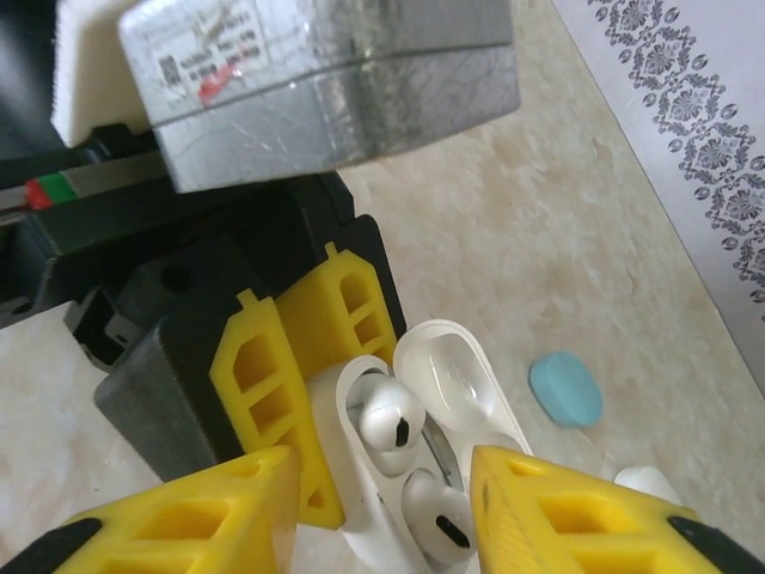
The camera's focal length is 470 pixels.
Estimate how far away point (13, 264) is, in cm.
8.0
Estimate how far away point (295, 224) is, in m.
0.111
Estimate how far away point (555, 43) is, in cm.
55.9
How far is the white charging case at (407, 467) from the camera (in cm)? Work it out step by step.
Real span ≈ 4.5 cm
Endpoints: (342, 500), (514, 416)
Span in the image = √((514 - 342)² + (500 - 416)²) = 191 px
Depth = focal length × real span / span in the image = 470 × 4.5 / 191 = 11.1 cm
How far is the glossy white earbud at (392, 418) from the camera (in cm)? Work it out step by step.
Real span ≈ 1.7 cm
Endpoints: (392, 378), (392, 451)
Span in the image = 451 - 378 = 73 px
Depth = focal length × real span / span in the image = 470 × 1.7 / 73 = 10.9 cm
